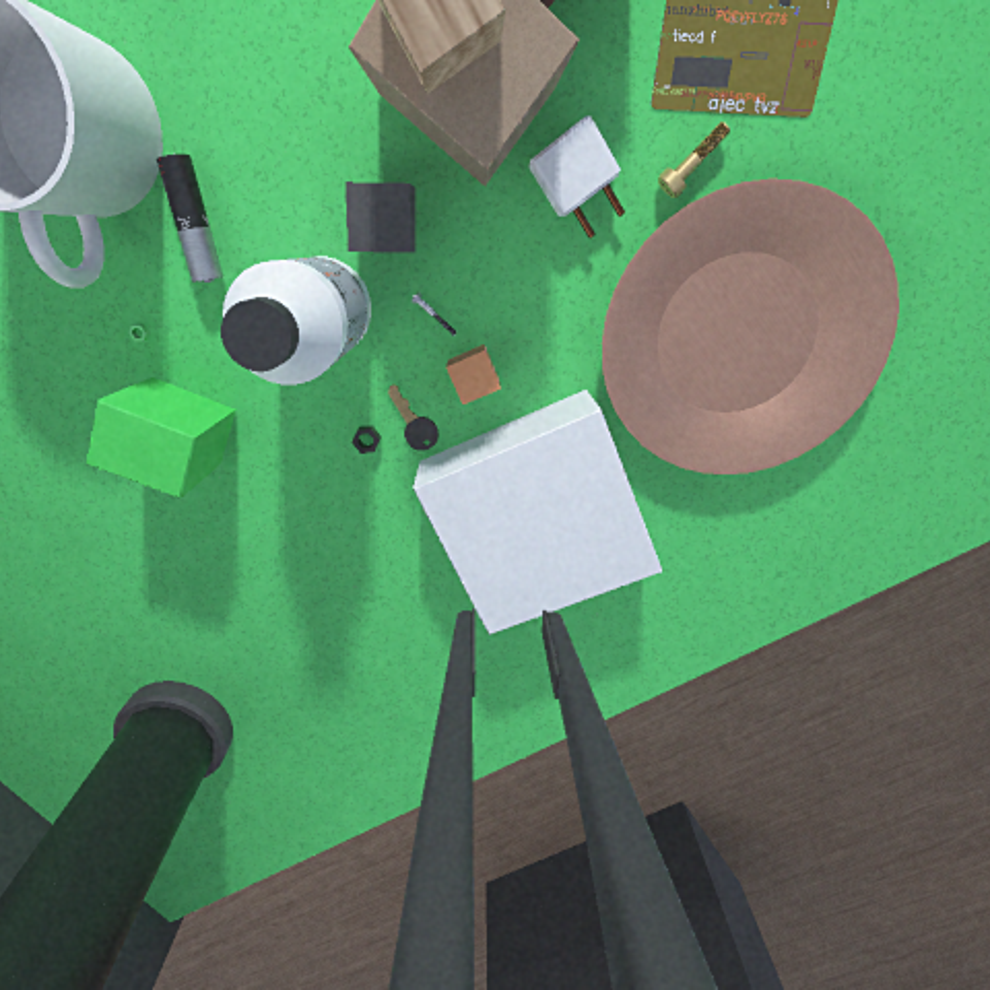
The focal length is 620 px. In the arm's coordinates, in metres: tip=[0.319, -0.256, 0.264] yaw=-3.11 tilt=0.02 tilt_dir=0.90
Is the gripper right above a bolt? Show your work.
Bolt: pixel (432, 312)
Going straight down, the gripper lands at: (489, 390)
Offset right in the picture ≈ -0.035 m
Offset up in the picture ≈ 0.043 m
Picture right, in the arm's axes = (cos(yaw), sin(yaw)) = (cos(-3.11), sin(-3.11)) = (-1.000, -0.032)
Picture up, in the arm's axes = (-sin(yaw), cos(yaw)) = (0.032, -1.000)
Move = offset right × picture right + offset up × picture up = -0.035 × (-1.000, -0.032) + 0.043 × (0.032, -1.000) = (0.036, -0.042) m
Goal = tip + move = (0.319, -0.256) + (0.036, -0.042) = (0.355, -0.298) m
Length of the move = √(0.036² + (-0.042)²) = 0.055 m
Lined up (within 0.02 m)? 0.055 ≥ 0.02, so no
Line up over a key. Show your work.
Key: pixel (415, 423)
Going straight down, the gripper lands at: (489, 390)
Offset right in the picture ≈ -0.046 m
Offset up in the picture ≈ -0.027 m
Picture right, in the arm's axes = (cos(yaw), sin(yaw)) = (cos(-3.11), sin(-3.11)) = (-1.000, -0.032)
Picture up, in the arm's axes = (-sin(yaw), cos(yaw)) = (0.032, -1.000)
Move = offset right × picture right + offset up × picture up = -0.046 × (-1.000, -0.032) + (-0.027) × (0.032, -1.000) = (0.045, 0.028) m
Goal = tip + move = (0.319, -0.256) + (0.045, 0.028) = (0.364, -0.228) m
Length of the move = √(0.045² + 0.028²) = 0.053 m
Lined up before moving (within 0.02 m)? 0.053 ≥ 0.02, so no
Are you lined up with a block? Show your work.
Block: pixel (473, 374)
Going straight down, the gripper lands at: (489, 390)
Offset right in the picture ≈ -0.010 m
Offset up in the picture ≈ 0.010 m
Picture right, in the arm's axes = (cos(yaw), sin(yaw)) = (cos(-3.11), sin(-3.11)) = (-1.000, -0.032)
Picture up, in the arm's axes = (-sin(yaw), cos(yaw)) = (0.032, -1.000)
Move = offset right × picture right + offset up × picture up = -0.010 × (-1.000, -0.032) + 0.010 × (0.032, -1.000) = (0.010, -0.010) m
Goal = tip + move = (0.319, -0.256) + (0.010, -0.010) = (0.329, -0.266) m
Length of the move = √(0.010² + (-0.010)²) = 0.014 m
Lined up (within 0.02 m)? 0.014 < 0.02, so yes
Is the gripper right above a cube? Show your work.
Cube: pixel (444, 34)
Going straight down, the gripper lands at: (489, 390)
Offset right in the picture ≈ -0.022 m
Offset up in the picture ≈ 0.152 m
Picture right, in the arm's axes = (cos(yaw), sin(yaw)) = (cos(-3.11), sin(-3.11)) = (-1.000, -0.032)
Picture up, in the arm's axes = (-sin(yaw), cos(yaw)) = (0.032, -1.000)
Move = offset right × picture right + offset up × picture up = -0.022 × (-1.000, -0.032) + 0.152 × (0.032, -1.000) = (0.027, -0.151) m
Goal = tip + move = (0.319, -0.256) + (0.027, -0.151) = (0.346, -0.407) m
Length of the move = √(0.027² + (-0.151)²) = 0.153 m
Lined up (within 0.02 m)? 0.153 ≥ 0.02, so no
